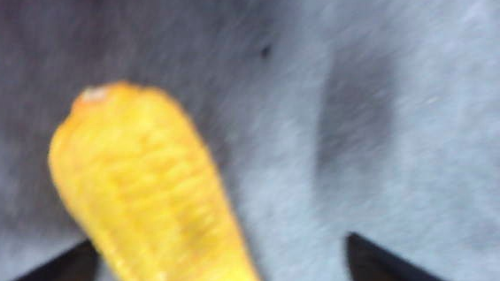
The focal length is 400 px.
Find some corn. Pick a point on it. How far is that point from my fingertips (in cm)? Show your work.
Where the fingertips would meet: at (223, 246), depth ≈ 13.3 cm
Corn: at (163, 237), depth ≈ 10.9 cm
Forward = object depth - fingertip depth = 10.9 - 13.3 = -2.4 cm
Right of the fingertips ≈ -1.6 cm
Down from the fingertips ≈ -0.7 cm
Straight-line distance = √(forward² + right² + down²) = √((-2.4)² + (-1.6)² + (-0.7)²) = 3.0 cm
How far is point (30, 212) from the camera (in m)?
0.137
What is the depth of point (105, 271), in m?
0.147
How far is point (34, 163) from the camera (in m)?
0.136
